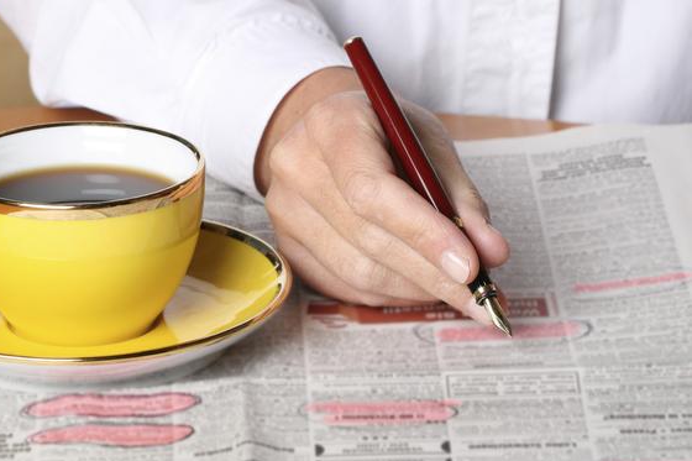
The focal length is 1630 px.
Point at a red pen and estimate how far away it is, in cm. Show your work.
Pixel: (418, 164)
Edges: (349, 38), (509, 335)
Span in the image = √((509 - 349)² + (335 - 38)²) = 337 px
True span ≈ 13.5 cm
Depth = focal length × true span / span in the image = 1630 × 13.5 / 337 = 65.3 cm
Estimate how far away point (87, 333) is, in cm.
62.0
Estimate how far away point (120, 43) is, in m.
0.844
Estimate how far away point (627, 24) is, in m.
0.909
